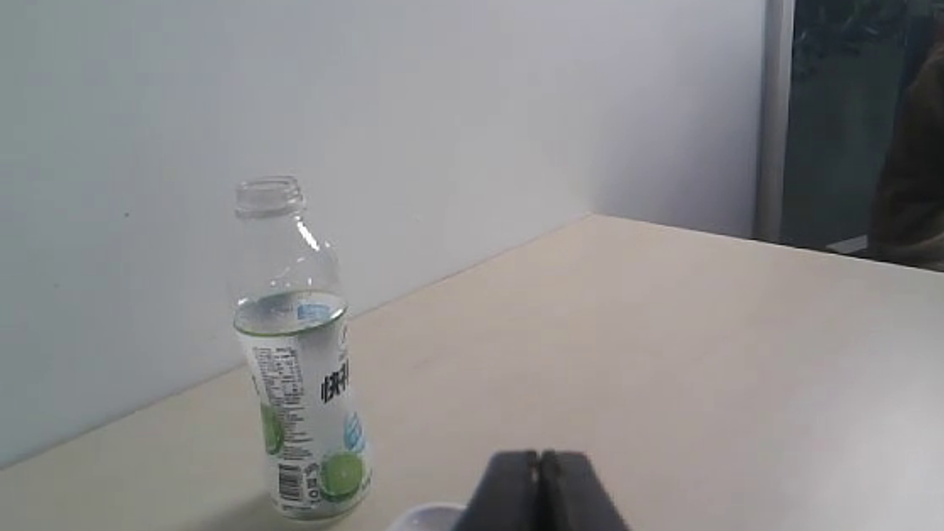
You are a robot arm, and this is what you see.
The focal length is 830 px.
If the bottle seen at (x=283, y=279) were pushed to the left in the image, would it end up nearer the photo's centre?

No.

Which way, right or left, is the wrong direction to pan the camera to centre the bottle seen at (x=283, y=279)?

Right.

